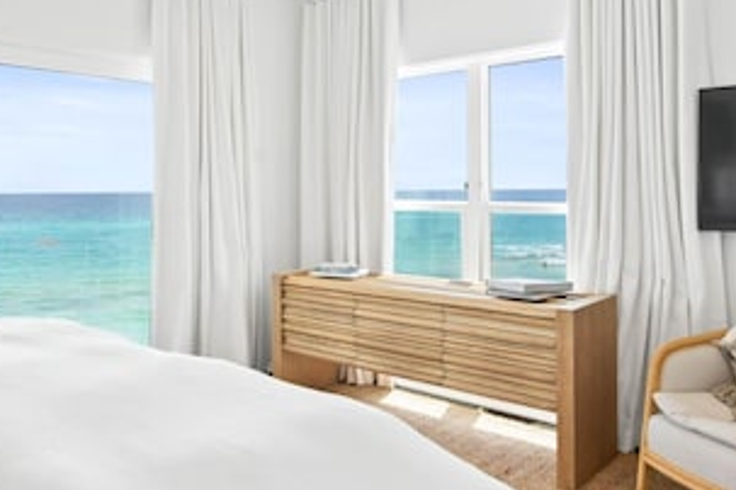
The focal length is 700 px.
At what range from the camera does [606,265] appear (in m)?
3.46

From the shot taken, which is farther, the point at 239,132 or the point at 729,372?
the point at 239,132

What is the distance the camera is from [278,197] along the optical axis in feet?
15.4

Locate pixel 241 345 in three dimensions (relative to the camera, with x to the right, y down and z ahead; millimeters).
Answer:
(-778, 601, 4294)

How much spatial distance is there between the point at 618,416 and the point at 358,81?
2394 millimetres

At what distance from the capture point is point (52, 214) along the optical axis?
12.1 feet

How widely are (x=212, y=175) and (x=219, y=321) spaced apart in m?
0.88

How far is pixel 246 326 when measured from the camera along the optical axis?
4346mm

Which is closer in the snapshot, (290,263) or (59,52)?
(59,52)

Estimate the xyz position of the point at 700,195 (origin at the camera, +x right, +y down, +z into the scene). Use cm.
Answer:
(145, -23, 314)

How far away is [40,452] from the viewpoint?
131cm

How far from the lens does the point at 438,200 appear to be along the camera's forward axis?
4.29 meters

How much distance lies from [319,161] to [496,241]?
4.32ft

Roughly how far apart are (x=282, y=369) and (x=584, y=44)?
2.49 metres

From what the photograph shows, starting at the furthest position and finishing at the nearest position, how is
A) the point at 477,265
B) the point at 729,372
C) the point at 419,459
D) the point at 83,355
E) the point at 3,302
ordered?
the point at 477,265, the point at 3,302, the point at 729,372, the point at 83,355, the point at 419,459

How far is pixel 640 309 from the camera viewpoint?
3370mm

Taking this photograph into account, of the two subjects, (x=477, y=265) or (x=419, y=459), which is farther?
(x=477, y=265)

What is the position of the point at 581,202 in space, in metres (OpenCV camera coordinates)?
(1.05, -0.22, 3.53)

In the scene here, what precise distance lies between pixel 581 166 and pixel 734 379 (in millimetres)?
1189

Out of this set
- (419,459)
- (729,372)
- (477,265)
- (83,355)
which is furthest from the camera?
(477,265)

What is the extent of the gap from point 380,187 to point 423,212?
310mm

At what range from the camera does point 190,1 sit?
394 centimetres

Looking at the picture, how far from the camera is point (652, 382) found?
9.22 ft
